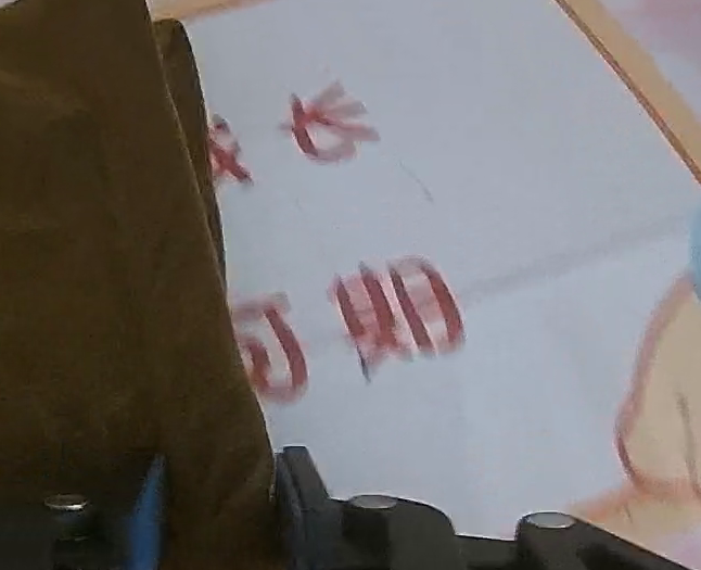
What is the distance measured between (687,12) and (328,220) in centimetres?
15.5

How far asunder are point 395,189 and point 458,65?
5.3 centimetres

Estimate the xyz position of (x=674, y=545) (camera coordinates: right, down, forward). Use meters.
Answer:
(0.073, 0.057, 0.163)

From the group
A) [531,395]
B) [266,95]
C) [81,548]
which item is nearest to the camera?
[81,548]

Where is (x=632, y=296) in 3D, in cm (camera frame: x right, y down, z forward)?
(7.2, 0.3, 19.7)

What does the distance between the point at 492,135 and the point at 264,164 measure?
65 mm

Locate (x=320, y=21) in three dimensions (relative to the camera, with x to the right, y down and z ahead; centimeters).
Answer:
(-0.8, -8.6, 25.5)

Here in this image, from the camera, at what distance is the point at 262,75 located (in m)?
0.241

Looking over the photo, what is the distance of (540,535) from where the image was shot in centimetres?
9.0

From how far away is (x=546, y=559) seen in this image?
0.083 metres

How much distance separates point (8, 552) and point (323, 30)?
0.208m

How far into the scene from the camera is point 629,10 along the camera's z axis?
0.841 feet

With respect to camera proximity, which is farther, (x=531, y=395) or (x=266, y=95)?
(x=266, y=95)

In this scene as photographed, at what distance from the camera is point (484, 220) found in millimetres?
210

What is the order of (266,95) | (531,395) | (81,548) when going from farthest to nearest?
(266,95) > (531,395) > (81,548)

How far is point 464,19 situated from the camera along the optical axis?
25.4 cm

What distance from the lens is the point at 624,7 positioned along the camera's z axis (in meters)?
0.256

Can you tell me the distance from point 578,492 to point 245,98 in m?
0.146

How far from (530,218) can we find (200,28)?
126 millimetres

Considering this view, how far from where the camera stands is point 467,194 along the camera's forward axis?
0.703ft

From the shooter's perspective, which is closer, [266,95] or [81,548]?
[81,548]

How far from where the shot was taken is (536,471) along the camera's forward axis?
0.174m
